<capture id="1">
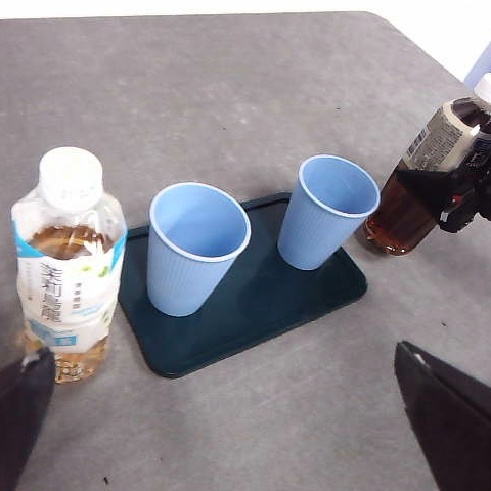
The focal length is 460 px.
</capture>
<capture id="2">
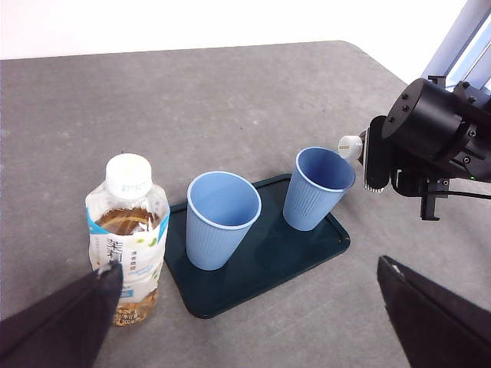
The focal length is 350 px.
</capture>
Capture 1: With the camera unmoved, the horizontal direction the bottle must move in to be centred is right.
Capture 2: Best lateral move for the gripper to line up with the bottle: left.
